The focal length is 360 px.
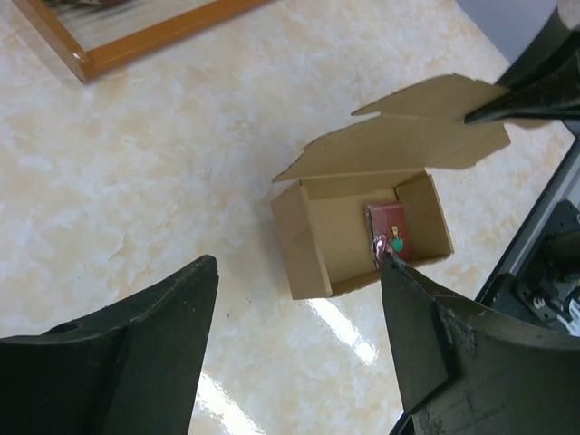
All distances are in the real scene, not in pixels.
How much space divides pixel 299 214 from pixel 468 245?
0.897ft

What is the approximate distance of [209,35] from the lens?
0.408 meters

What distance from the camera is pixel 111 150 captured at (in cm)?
33.5

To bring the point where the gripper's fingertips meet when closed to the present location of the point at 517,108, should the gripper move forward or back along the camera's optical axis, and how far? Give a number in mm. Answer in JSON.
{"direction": "forward", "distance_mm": 64}

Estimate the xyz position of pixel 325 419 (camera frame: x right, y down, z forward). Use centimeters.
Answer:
(2.9, 19.0, 33.3)

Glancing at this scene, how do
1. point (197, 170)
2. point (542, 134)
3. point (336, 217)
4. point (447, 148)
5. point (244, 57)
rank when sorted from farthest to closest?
point (542, 134) → point (244, 57) → point (336, 217) → point (197, 170) → point (447, 148)

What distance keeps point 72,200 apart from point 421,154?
0.318 metres

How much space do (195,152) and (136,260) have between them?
12.2 centimetres

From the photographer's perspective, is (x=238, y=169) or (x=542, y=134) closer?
(x=238, y=169)

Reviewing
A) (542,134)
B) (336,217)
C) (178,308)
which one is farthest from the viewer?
(542,134)

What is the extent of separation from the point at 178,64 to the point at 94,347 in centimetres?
38.5

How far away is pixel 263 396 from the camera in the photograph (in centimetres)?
32.0

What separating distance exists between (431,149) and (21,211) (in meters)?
0.360

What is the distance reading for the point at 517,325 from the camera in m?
0.076

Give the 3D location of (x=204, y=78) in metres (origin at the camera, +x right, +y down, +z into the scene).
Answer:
(-0.100, -0.154, 0.390)

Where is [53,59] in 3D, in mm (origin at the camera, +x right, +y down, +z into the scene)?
(-235, -154, 340)

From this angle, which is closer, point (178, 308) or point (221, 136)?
point (178, 308)

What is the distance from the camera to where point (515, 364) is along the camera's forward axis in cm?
5.5

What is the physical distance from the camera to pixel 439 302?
92mm

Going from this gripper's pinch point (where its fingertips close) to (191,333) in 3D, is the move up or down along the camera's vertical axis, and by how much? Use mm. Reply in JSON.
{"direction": "down", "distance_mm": 18}

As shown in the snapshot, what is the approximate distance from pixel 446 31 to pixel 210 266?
0.595 metres

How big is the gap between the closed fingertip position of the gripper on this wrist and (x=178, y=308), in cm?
5.8

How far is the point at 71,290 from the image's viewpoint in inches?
11.53

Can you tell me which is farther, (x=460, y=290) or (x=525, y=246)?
(x=525, y=246)

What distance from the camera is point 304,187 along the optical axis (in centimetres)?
29.1

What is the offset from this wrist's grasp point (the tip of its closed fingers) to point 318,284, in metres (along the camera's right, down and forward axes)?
(0.018, 0.033, 0.132)

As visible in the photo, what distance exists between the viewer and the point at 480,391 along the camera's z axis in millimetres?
66
